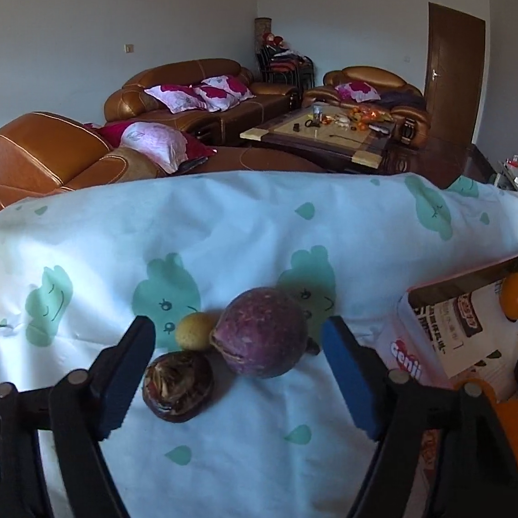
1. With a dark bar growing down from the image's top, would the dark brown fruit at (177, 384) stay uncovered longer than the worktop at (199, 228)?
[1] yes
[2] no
[1] yes
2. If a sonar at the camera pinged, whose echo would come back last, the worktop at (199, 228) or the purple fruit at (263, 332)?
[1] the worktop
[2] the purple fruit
[1] the worktop
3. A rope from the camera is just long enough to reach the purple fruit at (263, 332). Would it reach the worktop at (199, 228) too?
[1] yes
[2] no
[2] no
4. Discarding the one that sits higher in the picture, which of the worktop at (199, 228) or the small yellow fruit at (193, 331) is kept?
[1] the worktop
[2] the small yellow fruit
[2] the small yellow fruit
